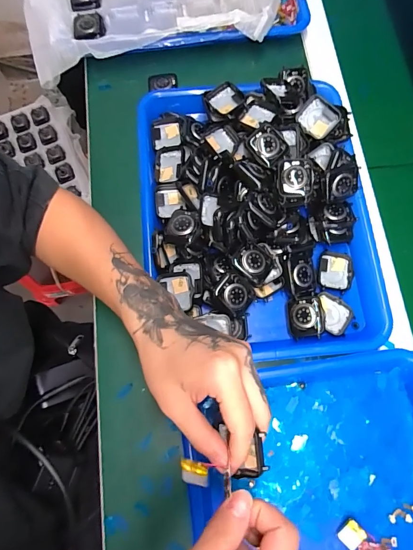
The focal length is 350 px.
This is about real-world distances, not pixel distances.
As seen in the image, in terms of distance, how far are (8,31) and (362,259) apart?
1365mm

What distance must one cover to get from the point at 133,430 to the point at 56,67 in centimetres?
44.8

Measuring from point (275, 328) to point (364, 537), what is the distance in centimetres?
20.4

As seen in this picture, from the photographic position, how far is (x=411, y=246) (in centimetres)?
86.0

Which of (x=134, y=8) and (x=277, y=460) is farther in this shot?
(x=134, y=8)

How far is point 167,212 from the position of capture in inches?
15.70

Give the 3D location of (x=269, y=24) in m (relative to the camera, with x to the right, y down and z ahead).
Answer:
(0.079, -0.314, 0.442)

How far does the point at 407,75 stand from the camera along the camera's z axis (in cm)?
77.2

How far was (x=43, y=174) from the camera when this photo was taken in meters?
0.366

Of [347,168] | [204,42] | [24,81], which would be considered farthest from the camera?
[24,81]

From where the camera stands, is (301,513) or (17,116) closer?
(301,513)

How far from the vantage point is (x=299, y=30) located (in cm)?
46.6

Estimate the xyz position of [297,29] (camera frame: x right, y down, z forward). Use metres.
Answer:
(0.119, -0.323, 0.464)

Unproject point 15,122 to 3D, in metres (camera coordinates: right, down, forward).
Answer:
(-0.425, -0.340, 0.795)

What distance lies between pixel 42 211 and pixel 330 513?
40.1 cm

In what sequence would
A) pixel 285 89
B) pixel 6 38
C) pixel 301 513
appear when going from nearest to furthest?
pixel 301 513
pixel 285 89
pixel 6 38

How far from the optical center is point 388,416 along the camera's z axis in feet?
1.140

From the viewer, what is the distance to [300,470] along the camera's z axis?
13.19 inches

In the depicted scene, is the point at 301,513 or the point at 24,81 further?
the point at 24,81

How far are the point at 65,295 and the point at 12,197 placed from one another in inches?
29.34

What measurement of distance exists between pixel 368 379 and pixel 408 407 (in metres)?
0.048

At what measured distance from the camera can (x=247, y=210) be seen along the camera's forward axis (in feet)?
1.162

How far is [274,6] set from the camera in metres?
0.434
